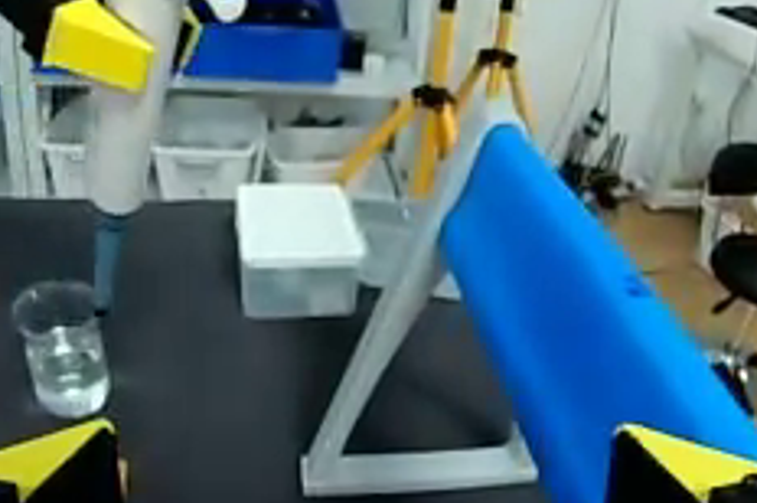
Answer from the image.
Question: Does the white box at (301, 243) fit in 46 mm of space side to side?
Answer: No

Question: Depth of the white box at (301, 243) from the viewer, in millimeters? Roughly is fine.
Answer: 589

